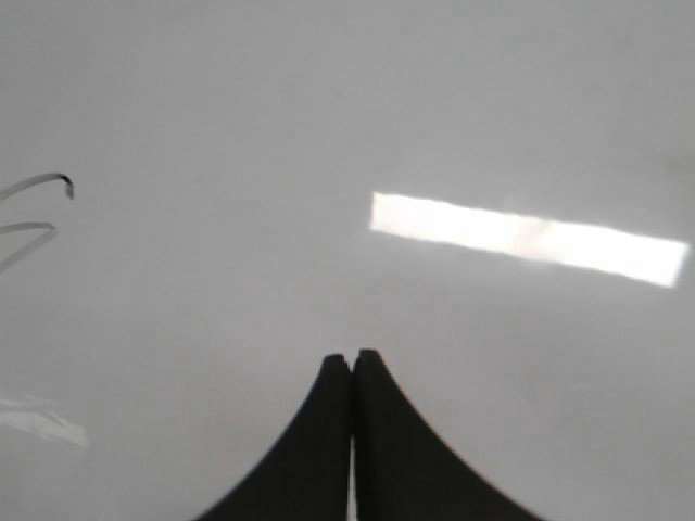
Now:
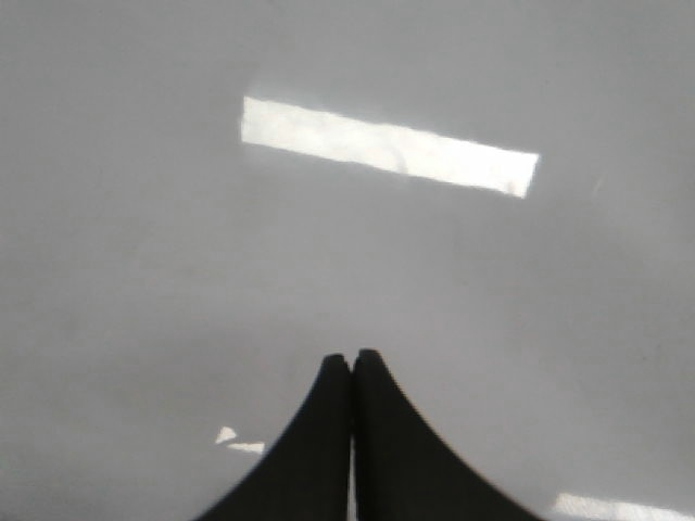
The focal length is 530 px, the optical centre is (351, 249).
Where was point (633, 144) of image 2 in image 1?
out of view
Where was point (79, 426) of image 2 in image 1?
out of view
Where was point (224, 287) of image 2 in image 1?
hidden
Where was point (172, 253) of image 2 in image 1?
hidden
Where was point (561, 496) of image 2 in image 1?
out of view
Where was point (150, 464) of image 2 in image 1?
out of view
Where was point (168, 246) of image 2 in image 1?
hidden
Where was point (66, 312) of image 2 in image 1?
hidden
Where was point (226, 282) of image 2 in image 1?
hidden
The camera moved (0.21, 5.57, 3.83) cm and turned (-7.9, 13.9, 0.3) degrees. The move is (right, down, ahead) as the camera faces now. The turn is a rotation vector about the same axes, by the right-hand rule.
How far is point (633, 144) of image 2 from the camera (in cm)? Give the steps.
Same point in image 1: out of view, so can't triangulate
Depth ≈ 22.9 cm
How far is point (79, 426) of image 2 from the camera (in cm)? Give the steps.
Same point in image 1: out of view, so can't triangulate
Depth ≈ 18.4 cm
